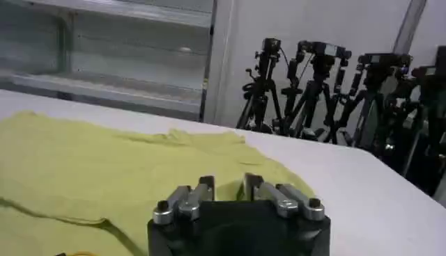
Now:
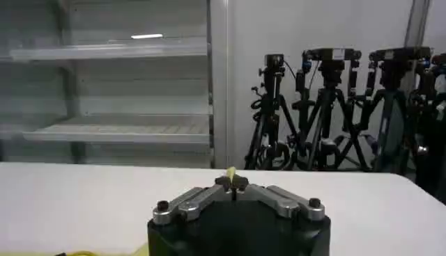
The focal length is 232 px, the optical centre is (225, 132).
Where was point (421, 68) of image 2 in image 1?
[399, 74]
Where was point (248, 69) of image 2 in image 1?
[245, 53]
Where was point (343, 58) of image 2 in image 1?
[334, 55]
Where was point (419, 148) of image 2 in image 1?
[387, 146]
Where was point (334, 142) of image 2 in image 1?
[314, 133]
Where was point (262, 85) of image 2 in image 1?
[256, 67]
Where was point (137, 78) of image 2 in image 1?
[135, 43]
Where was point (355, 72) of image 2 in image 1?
[343, 71]
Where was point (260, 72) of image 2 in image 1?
[257, 55]
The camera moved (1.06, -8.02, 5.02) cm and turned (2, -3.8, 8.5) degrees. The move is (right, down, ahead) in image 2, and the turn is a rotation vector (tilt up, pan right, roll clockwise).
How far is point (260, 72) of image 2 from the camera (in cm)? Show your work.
Match in image 1: (257, 55)
Lens distortion: small
With the camera's turn undone = (257, 55) rotated by (-2, 3.8, -8.5) degrees = (261, 58)
Disparity in y = 58 − 72 = -14 px
Pixels from centre = 58 − 132 = -74 px
Depth = (focal length × move down − pixels from centre × move ahead) / disparity = (232 × (-8.02) − (-74) × 5.02) / (-14) = (-1860.64 − (-371.48)) / (-14) = -1489.16 / (-14) = 106.4 cm
